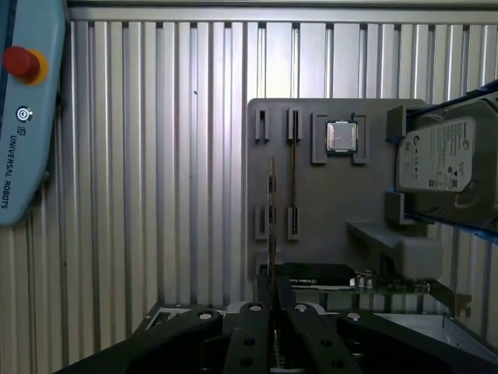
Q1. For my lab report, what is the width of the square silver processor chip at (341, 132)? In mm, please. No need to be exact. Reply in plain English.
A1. The real width of the square silver processor chip at (341, 132) is roughly 34 mm.

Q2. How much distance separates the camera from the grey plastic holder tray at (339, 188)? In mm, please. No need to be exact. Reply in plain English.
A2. In this image, the depth of the grey plastic holder tray at (339, 188) is roughly 355 mm.

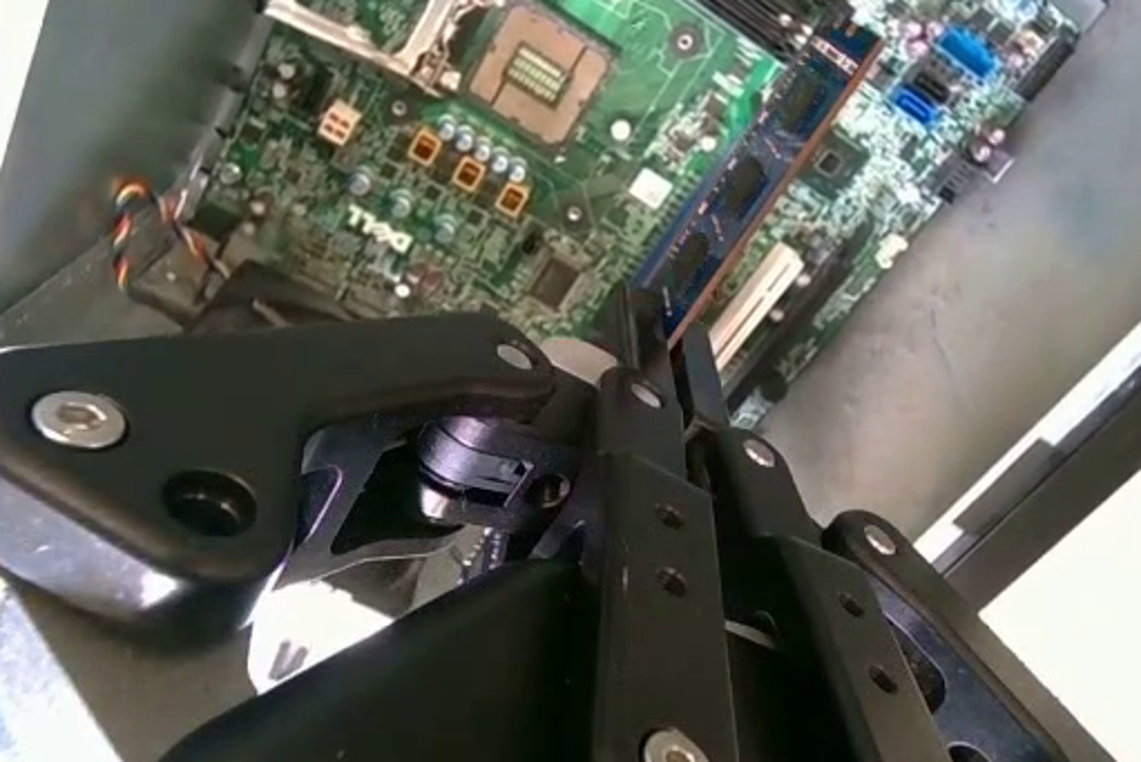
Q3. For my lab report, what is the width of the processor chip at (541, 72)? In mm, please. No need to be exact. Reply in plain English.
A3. The real width of the processor chip at (541, 72) is roughly 40 mm.

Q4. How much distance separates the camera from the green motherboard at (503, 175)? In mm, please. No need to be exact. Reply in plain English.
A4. In this image, the depth of the green motherboard at (503, 175) is roughly 335 mm.

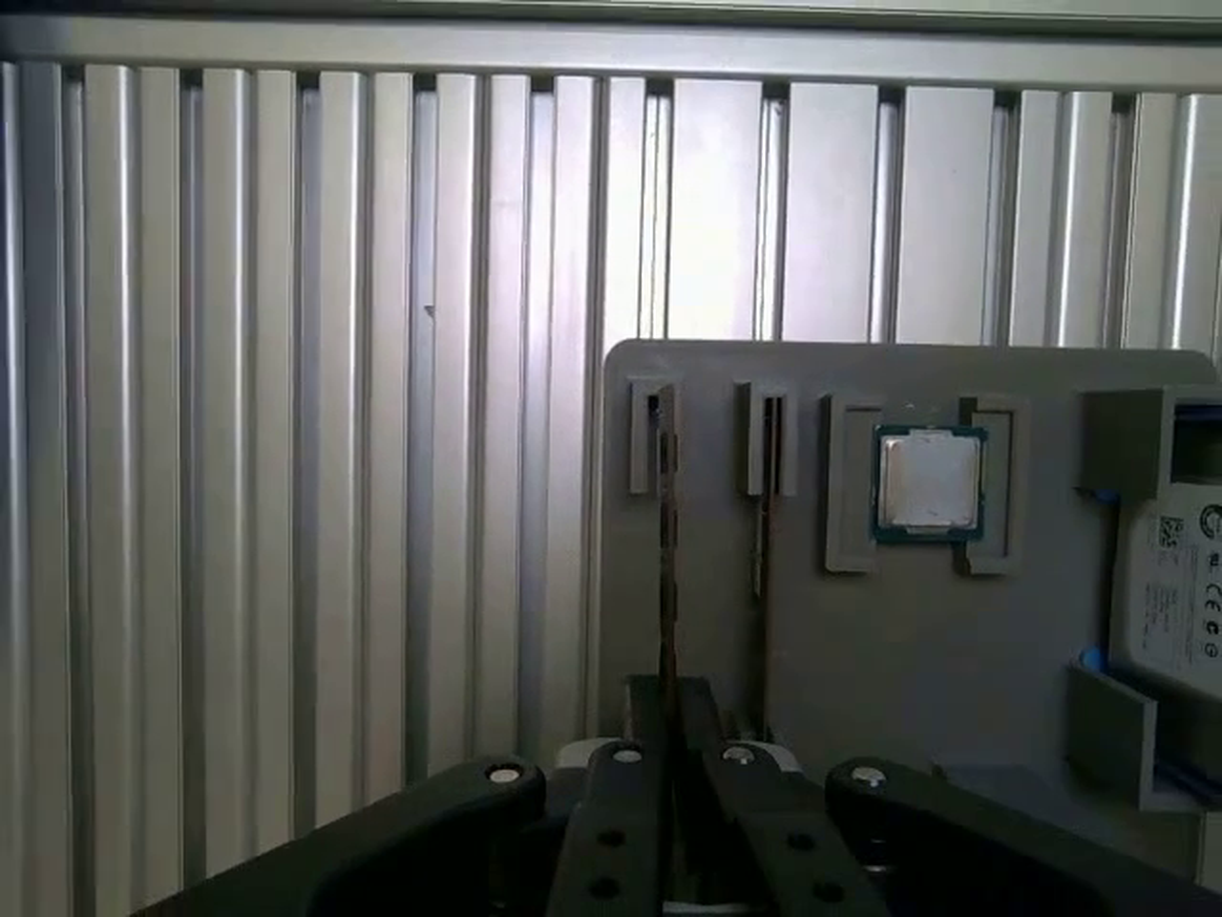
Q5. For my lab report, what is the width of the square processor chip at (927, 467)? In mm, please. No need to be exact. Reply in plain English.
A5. The real width of the square processor chip at (927, 467) is roughly 35 mm.

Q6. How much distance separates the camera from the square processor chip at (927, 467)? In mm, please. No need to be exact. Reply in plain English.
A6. In this image, the depth of the square processor chip at (927, 467) is roughly 239 mm.

